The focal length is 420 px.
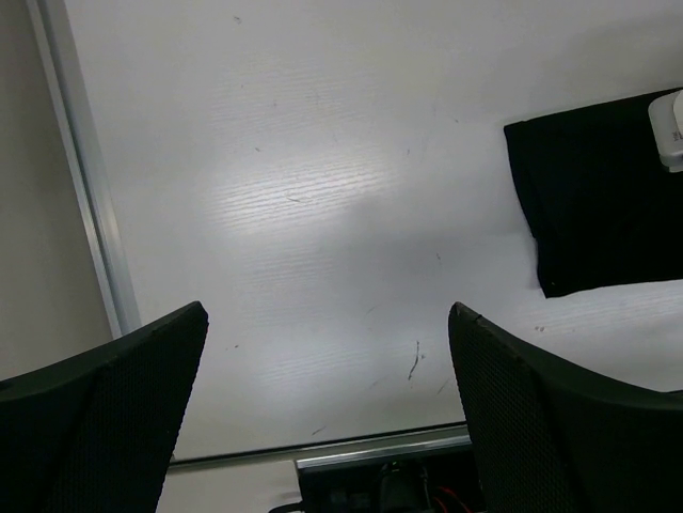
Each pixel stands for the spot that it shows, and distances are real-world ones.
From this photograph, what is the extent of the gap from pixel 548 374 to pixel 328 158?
13.12 inches

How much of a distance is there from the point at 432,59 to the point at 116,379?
37.4cm

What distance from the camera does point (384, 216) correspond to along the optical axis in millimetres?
395

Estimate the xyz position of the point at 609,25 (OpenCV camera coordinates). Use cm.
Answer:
(23.5, -20.6, 36.3)

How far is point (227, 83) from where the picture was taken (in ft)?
1.259

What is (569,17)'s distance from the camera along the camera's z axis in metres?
0.364

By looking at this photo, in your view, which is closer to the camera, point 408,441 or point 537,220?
point 537,220

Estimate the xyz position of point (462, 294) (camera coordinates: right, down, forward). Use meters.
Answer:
(0.116, 0.032, 0.402)

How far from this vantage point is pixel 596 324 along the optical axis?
40.1 centimetres

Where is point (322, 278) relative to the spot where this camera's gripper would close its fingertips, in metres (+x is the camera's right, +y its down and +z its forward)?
(-0.012, 0.001, 0.256)

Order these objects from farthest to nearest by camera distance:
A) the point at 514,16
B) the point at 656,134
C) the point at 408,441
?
the point at 408,441
the point at 514,16
the point at 656,134

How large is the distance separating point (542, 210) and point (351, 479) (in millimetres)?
325

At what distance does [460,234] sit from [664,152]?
6.93 inches

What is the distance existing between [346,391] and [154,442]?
0.329m

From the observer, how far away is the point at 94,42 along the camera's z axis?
1.256 ft

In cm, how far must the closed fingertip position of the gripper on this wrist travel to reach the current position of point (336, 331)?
26.8

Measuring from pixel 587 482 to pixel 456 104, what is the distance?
36.5 cm

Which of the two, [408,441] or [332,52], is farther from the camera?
[408,441]

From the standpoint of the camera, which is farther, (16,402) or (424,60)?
(424,60)

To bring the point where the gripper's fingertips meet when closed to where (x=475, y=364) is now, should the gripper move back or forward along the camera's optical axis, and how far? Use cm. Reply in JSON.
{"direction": "back", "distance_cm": 3.3}

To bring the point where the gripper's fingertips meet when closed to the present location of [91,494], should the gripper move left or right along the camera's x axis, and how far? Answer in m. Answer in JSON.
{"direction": "left", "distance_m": 0.043}

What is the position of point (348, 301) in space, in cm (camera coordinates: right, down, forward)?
(0.7, 4.0, 40.8)

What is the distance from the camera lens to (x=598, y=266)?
39.0 centimetres

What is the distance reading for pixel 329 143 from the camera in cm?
38.8

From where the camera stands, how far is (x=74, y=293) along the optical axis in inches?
16.46

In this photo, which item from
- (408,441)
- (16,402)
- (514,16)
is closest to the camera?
(16,402)

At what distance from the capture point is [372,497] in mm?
400
